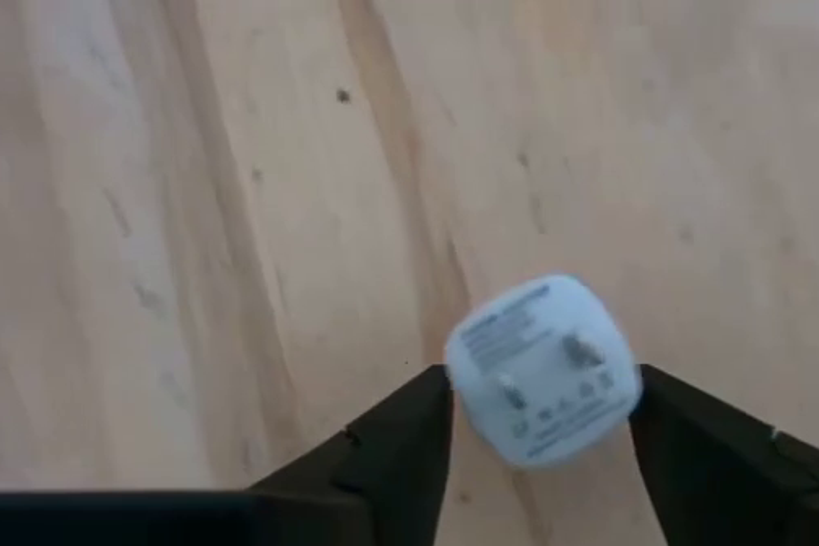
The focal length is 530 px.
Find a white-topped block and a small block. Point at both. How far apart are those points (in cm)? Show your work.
White-topped block: at (519, 332), depth ≈ 9.2 cm
Small block: at (543, 372), depth ≈ 9.1 cm
Gap across the image ≈ 0.8 cm
Depth gap = 9.2 - 9.1 = 0.1 cm
Distance = √(gap across the image² + depth gap²) = √(0.8² + 0.1²) = 0.8 cm
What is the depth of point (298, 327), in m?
0.134
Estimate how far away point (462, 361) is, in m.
0.094
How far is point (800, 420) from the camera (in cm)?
12.4
